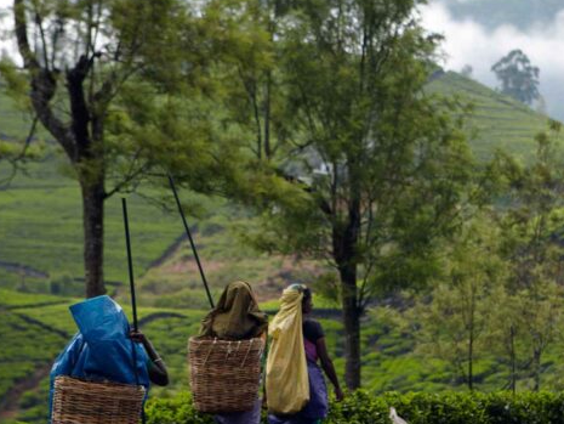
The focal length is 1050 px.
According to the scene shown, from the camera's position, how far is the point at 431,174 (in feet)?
65.2

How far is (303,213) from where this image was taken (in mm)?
19118

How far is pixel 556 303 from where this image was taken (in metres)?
32.2

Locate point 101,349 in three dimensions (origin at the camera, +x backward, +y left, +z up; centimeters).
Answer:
(-728, 122, -93)

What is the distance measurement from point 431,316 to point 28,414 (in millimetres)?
30152

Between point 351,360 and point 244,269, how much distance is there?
59200 millimetres

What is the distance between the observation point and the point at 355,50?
2007cm

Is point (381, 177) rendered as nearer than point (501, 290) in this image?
Yes

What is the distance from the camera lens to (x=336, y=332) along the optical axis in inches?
2143

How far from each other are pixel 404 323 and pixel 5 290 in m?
54.3

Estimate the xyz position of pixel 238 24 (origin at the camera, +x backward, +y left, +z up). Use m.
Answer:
(-17.73, 0.72, 3.12)

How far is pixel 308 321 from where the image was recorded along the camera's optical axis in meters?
10.4

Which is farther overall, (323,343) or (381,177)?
(381,177)

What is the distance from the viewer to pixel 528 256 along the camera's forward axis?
34.6 metres

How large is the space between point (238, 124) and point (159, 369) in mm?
13996

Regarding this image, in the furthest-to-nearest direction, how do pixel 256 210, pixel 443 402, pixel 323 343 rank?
pixel 256 210 → pixel 443 402 → pixel 323 343

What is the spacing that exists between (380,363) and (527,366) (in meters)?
14.2

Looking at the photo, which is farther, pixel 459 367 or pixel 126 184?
pixel 459 367

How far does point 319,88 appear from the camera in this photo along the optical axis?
63.5 ft

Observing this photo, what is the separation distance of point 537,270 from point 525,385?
833 cm

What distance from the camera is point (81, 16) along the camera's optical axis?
17.3 m

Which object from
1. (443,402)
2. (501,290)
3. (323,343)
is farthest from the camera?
(501,290)

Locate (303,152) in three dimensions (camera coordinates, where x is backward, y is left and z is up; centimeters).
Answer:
(-2118, -45, 119)
